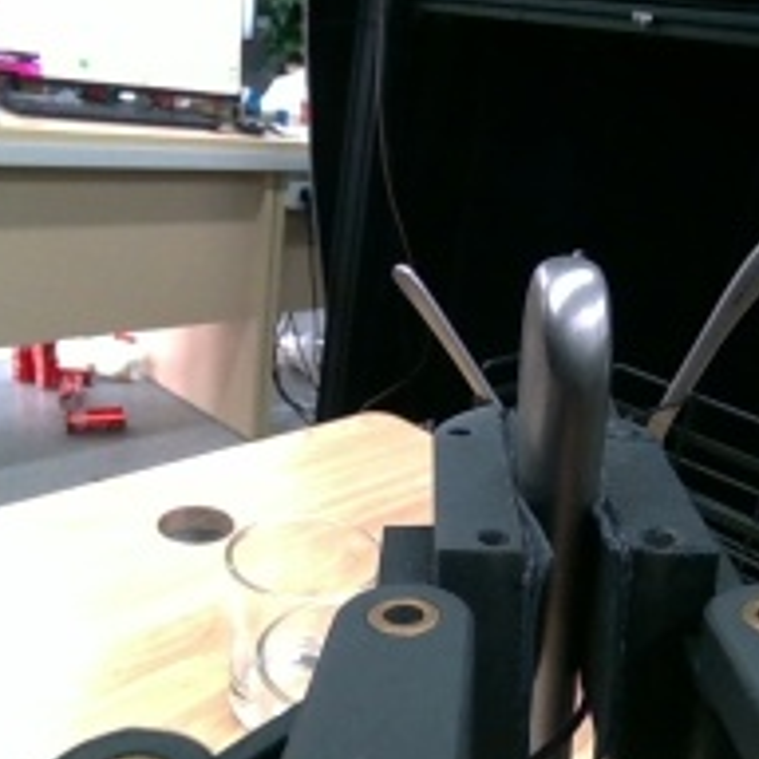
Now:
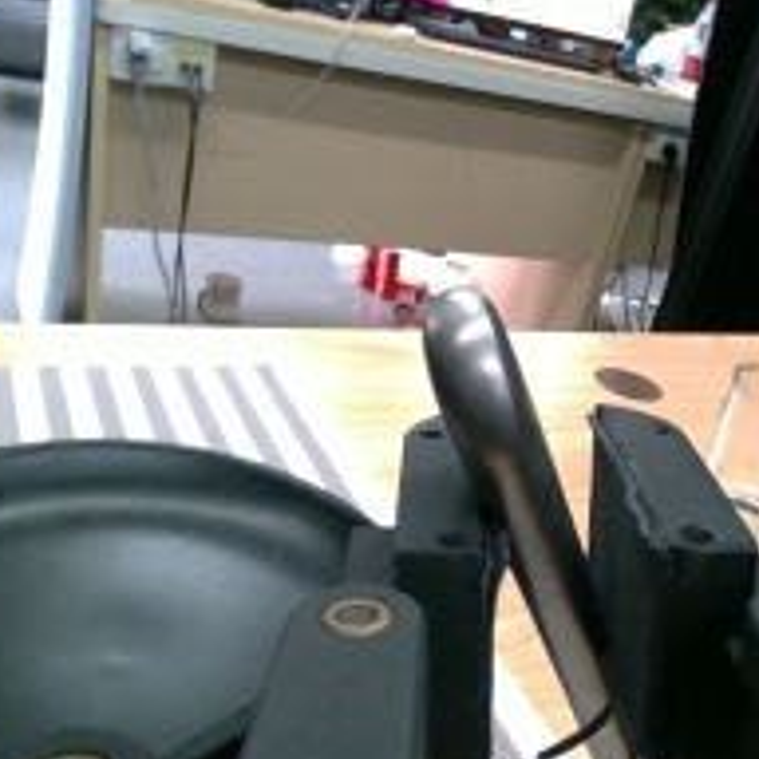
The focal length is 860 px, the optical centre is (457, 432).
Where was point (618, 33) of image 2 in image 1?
[232, 85]
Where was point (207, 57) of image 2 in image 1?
out of view
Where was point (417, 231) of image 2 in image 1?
[46, 324]
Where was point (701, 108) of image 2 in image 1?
[317, 162]
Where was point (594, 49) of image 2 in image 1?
[212, 103]
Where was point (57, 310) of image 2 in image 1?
out of view
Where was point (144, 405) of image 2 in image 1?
out of view
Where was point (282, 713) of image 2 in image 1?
on the gripper
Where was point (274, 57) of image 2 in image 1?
out of view
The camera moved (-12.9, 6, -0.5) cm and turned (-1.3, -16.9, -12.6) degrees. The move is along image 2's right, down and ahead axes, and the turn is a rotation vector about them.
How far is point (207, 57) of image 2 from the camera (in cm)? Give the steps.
Same point in image 1: out of view, so can't triangulate
Depth ≈ 147.3 cm
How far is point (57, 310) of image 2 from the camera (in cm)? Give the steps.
Same point in image 1: out of view, so can't triangulate
Depth ≈ 164.3 cm
